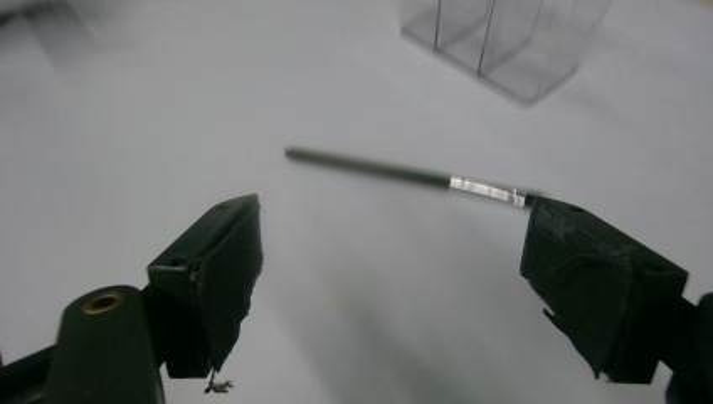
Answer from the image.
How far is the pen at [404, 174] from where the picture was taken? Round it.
~22 cm
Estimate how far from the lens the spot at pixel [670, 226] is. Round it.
~18 cm
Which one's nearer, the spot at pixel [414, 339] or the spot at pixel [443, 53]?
the spot at pixel [414, 339]
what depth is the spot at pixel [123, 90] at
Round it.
~29 cm
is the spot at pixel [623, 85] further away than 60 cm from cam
no
